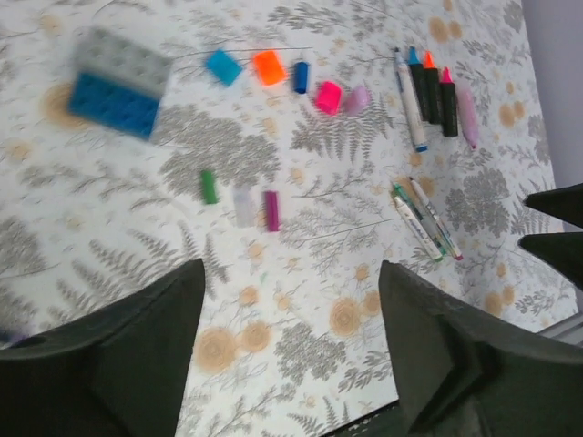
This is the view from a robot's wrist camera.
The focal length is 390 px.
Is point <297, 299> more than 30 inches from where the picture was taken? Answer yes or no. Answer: no
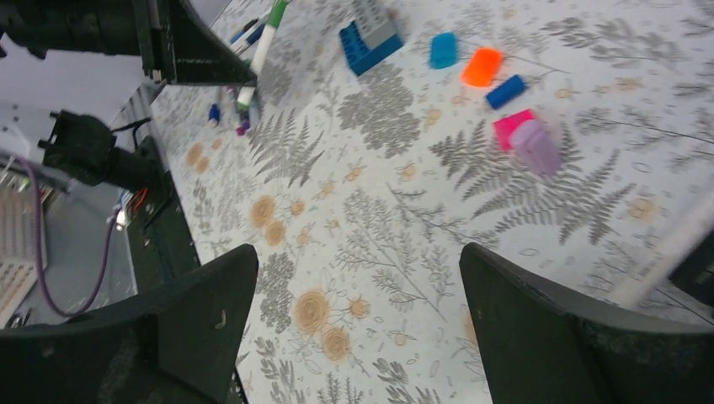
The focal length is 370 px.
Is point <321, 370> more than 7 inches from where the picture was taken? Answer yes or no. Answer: yes
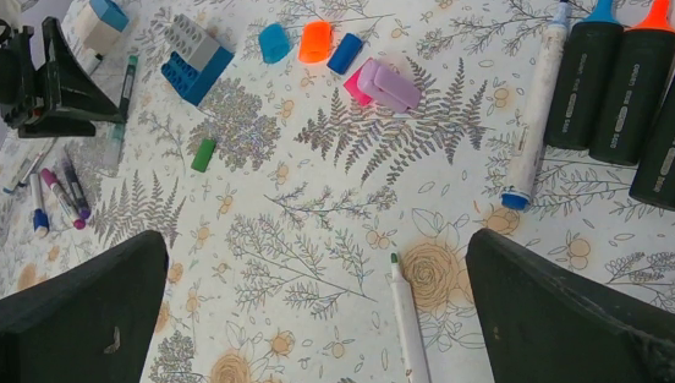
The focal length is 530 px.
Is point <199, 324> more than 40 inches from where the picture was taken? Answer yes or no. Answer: no
